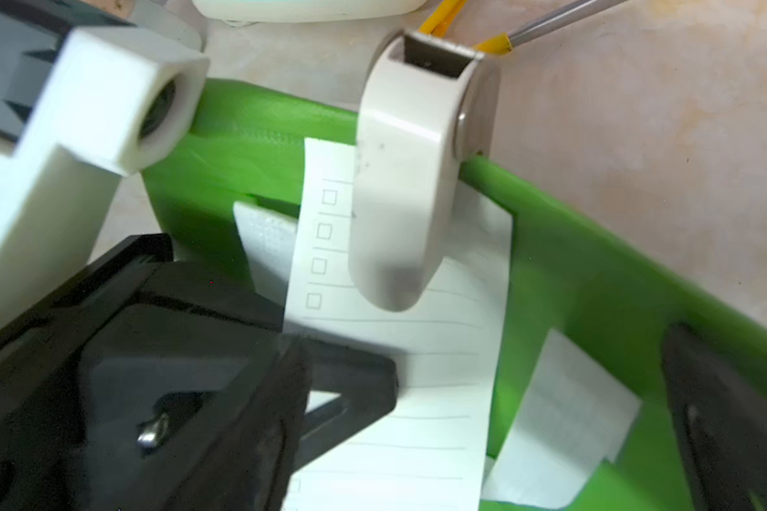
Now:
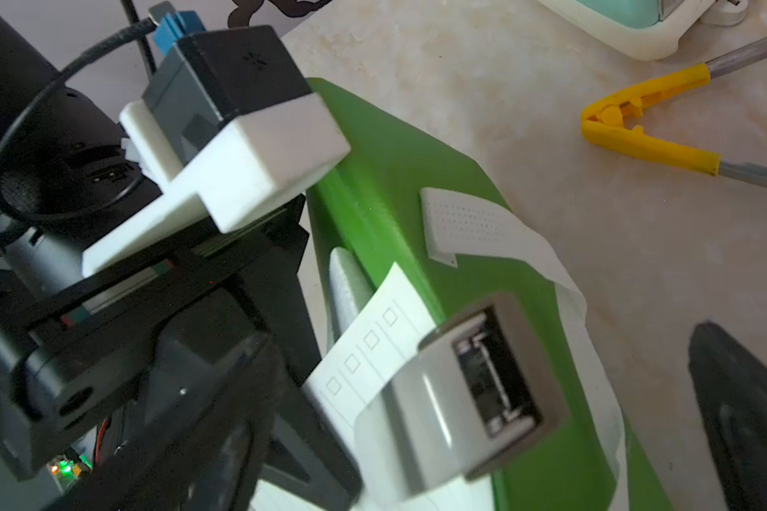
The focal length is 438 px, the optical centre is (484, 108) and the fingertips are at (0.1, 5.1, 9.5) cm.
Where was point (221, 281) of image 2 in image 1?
[124, 302]
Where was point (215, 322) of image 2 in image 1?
[144, 326]
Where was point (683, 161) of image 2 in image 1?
[486, 52]
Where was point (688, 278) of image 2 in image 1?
[541, 128]
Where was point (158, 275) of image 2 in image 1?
[27, 341]
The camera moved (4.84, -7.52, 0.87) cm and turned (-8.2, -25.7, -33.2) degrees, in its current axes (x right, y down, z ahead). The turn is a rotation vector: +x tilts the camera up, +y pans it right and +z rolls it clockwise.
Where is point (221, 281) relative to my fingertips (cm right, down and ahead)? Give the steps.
Same point in image 1: (124, 302)
Lens distortion: small
Without the rotation = (124, 302) rotated by (8.2, 25.7, 33.2) degrees = (356, 76)
Shift in y = 76 - 281 = -205 px
Pixels from centre = 76 - 108 = -32 px
Depth = (focal length · move down - pixels from centre · move ahead) / shift = (438 · (-7.52) - (-32) · 0.87) / (-205) = (-3293.76 - (-27.84)) / (-205) = -3265.92 / (-205) = 15.9 cm
Right of the camera ≈ -9.6 cm
Down from the camera ≈ 5.9 cm
Offset = (right, down, depth) - fingertips = (-9.6, 5.9, 15.9) - (0.1, 5.1, 9.5) = (-9.7, 0.8, 6.4) cm
Is that point where the fingertips would close? no
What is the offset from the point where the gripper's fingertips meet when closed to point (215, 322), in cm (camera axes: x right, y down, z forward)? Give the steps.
Same point in image 1: (144, 326)
Lens distortion: small
Without the rotation = (144, 326) rotated by (8.2, 25.7, 33.2) degrees = (358, 99)
Shift in y = 99 - 322 = -223 px
Pixels from centre = 99 - 108 = -9 px
Depth = (focal length · move down - pixels from centre · move ahead) / shift = (438 · (-7.52) - (-9) · 0.87) / (-223) = (-3293.76 - (-7.83)) / (-223) = -3285.93 / (-223) = 14.7 cm
Right of the camera ≈ -9.0 cm
Down from the camera ≈ 6.7 cm
Offset = (right, down, depth) - fingertips = (-9.0, 6.7, 14.7) - (0.1, 5.1, 9.5) = (-9.1, 1.6, 5.2) cm
Is that point where the fingertips would close? no
